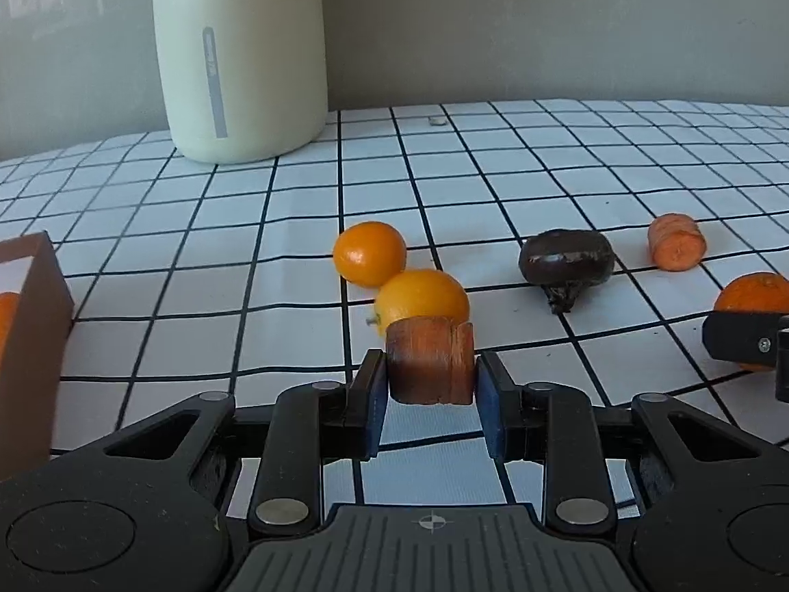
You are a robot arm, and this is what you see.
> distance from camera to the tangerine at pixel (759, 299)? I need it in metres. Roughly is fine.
Roughly 0.17m.
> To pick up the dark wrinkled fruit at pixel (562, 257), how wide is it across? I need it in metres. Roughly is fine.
Roughly 0.04m.
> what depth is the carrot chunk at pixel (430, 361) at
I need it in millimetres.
Roughly 140mm.
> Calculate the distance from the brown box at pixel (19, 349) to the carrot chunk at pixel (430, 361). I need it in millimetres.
Roughly 155mm.
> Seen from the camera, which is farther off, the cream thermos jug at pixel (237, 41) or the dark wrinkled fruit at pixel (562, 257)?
The cream thermos jug.
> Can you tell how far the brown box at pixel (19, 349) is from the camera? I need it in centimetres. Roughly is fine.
Roughly 14cm.
